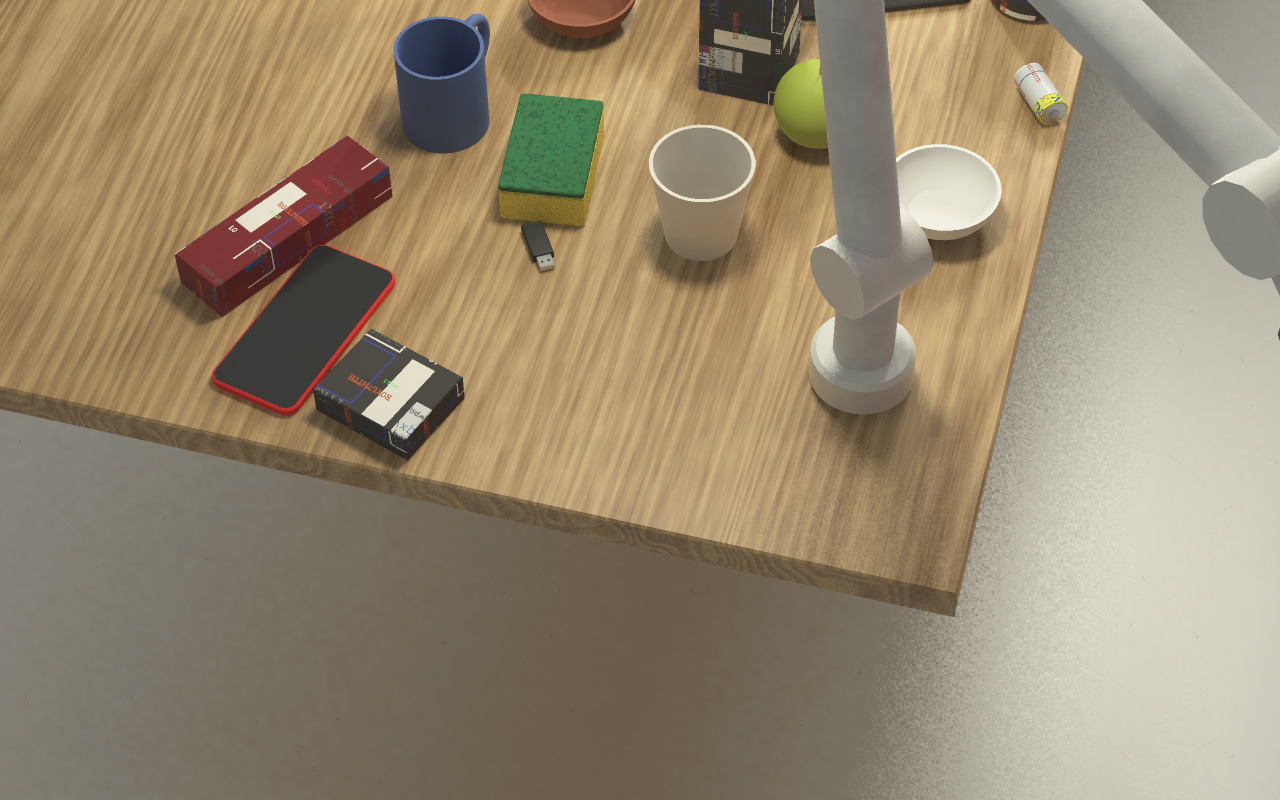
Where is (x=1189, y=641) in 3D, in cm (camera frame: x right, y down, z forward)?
(54.7, 24.0, 257.3)

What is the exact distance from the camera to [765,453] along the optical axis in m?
1.95

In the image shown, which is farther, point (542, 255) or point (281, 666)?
point (281, 666)

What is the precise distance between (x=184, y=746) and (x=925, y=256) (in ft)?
3.31

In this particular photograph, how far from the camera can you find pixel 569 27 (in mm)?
2190

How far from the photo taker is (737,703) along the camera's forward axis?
2533mm

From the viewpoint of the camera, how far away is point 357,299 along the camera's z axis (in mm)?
2035

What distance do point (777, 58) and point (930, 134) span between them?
0.471 ft

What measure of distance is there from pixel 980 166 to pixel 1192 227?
896 mm

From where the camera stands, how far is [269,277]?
2.05 m

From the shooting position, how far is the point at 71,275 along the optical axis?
2064 millimetres

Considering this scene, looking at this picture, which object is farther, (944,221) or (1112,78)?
(944,221)

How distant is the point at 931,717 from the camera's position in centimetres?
252.1

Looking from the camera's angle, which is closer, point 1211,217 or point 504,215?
point 1211,217

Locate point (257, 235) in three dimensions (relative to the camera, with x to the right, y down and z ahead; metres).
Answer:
(-0.301, -0.130, 2.039)

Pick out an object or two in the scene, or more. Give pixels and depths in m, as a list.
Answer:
- sponge [551, 159]: 2.084 m
- bowl [947, 190]: 2.108 m

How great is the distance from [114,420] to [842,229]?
0.58 m

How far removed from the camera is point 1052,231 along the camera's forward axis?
2.92 meters
